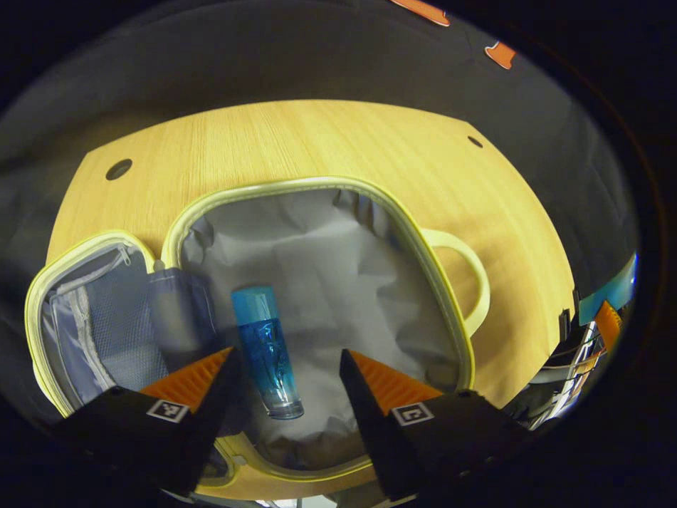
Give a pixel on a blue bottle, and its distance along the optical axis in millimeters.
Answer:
(265, 350), 152 millimeters

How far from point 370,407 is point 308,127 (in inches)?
17.83

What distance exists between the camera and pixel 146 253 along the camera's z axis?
13.9cm

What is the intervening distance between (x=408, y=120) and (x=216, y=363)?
2.129ft

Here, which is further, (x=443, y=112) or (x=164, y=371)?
(x=443, y=112)

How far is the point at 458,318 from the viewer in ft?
0.565

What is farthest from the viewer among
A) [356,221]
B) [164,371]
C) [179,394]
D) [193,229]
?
[356,221]

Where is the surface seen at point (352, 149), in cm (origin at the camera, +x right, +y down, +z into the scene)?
(3.2, -20.6, 36.2)

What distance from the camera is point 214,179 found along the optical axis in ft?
0.889

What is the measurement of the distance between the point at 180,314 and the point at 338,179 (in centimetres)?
20.3

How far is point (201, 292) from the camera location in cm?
17.7

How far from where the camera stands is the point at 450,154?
45.3 centimetres

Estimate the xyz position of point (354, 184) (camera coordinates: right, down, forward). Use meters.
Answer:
(0.019, -0.082, 0.227)

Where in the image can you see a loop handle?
(468,278)

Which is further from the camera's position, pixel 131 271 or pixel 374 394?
pixel 131 271

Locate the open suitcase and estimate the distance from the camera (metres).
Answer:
(322, 186), 0.223 metres

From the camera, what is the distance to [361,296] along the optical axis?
0.771ft

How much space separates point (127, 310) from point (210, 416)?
0.503 feet

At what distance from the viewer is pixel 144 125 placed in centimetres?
26.3

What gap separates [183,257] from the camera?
167 millimetres

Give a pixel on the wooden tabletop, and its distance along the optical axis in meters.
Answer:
[301,140], 0.345 meters
